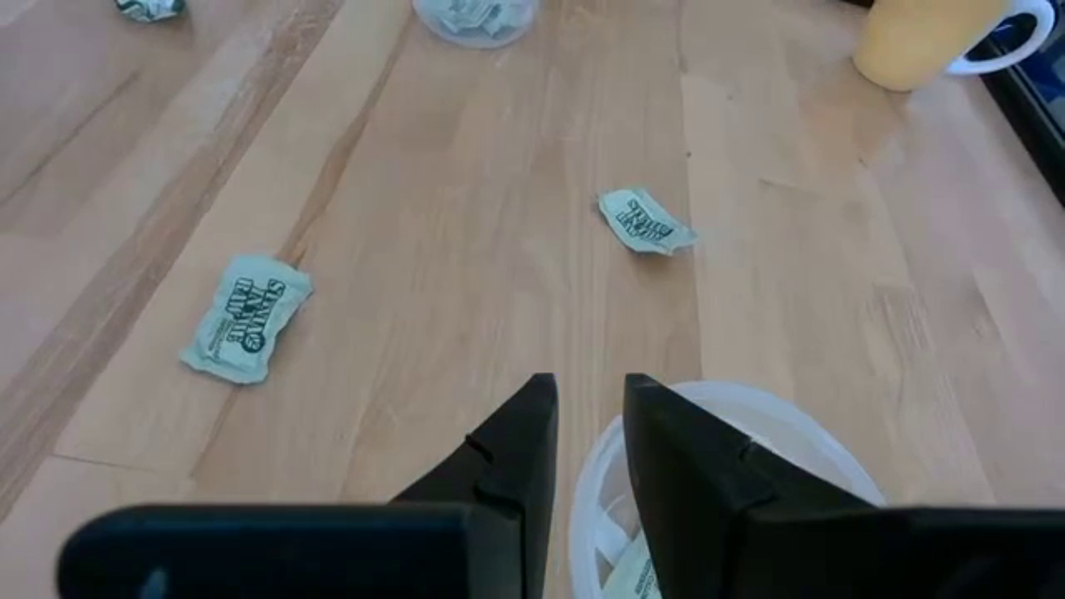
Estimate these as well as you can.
If you covered the left half of this photo with your hand, would most of the mug still be visible?
a) no
b) yes
Answer: b
Should the camera swing left or right to carry the mug away from the centre of the view?
a) right
b) left
Answer: b
If you rotated this photo by 180 degrees, would the pale green sachet @ (263, 288) be the higher of the two, compared with the mug?
a) yes
b) no
Answer: a
Would the pale green sachet @ (263, 288) have to move rightward in the picture to reach its centre?
a) no
b) yes
Answer: b
Moving straight from the camera at a steady speed, which of the pale green sachet @ (263, 288) or the mug would be reached sooner?
a) the pale green sachet
b) the mug
Answer: a
In a top-to-bottom list of what's in the photo, would the pale green sachet @ (263, 288) be placed ahead of the mug?
a) no
b) yes
Answer: a
